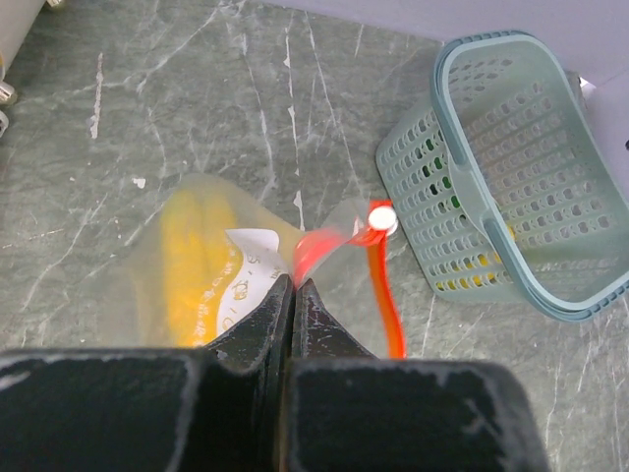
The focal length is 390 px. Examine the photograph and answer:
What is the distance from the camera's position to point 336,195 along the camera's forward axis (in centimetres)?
49.0

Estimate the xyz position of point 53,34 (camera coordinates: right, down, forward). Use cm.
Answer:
(-28.1, -22.0, 41.2)

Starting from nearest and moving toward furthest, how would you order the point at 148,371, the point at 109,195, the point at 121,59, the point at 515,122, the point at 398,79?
the point at 148,371
the point at 109,195
the point at 121,59
the point at 515,122
the point at 398,79

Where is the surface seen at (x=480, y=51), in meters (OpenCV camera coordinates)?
(0.175, -0.196, 0.400)

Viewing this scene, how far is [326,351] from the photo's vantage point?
78mm

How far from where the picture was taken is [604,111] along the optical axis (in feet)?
2.473

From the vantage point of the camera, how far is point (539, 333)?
557 mm

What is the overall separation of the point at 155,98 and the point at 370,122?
277 millimetres

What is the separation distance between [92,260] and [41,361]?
0.392 meters

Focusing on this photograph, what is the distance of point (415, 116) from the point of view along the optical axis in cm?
40.9

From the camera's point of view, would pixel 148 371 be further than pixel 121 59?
No

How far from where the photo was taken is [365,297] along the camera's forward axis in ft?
1.546

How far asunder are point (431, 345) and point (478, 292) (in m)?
0.102

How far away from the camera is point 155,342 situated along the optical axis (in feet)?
1.227

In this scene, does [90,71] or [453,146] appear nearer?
[453,146]

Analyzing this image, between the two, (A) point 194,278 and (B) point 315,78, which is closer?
(A) point 194,278

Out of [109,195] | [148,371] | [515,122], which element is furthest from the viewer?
[515,122]

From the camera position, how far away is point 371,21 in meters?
0.574

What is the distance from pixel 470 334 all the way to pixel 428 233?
164 millimetres

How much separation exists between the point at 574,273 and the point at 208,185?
0.423 metres

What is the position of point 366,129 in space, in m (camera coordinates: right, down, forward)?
(0.073, -0.151, 0.531)

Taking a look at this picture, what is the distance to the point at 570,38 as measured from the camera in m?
0.643

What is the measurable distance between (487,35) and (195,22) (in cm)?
34.4
